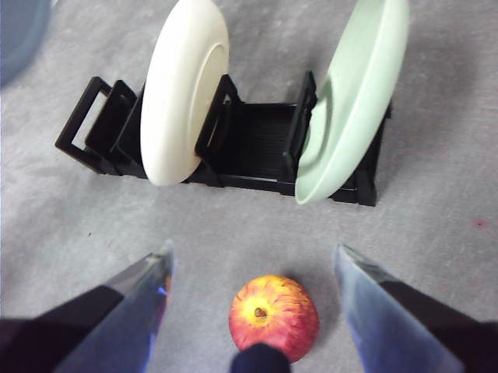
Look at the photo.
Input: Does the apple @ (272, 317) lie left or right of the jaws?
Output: right
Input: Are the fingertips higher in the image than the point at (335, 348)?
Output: yep
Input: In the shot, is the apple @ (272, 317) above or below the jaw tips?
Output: below
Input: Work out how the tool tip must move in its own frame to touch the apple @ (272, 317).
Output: right: 1.4 cm; down: 12.1 cm; forward: 10.0 cm
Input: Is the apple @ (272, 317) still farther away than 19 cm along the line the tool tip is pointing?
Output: nope
